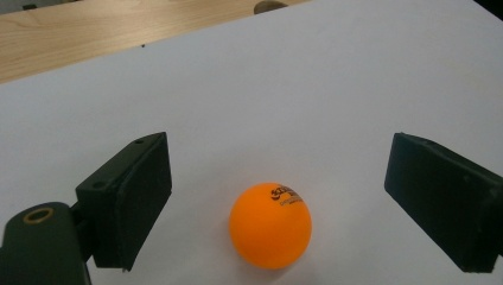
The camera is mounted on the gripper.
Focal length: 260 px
Input: Estimate how far the orange ball located at (271,225) lies from the white table sheet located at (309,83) in the physical scene. (in centimeters)
Output: approx. 13.2 cm
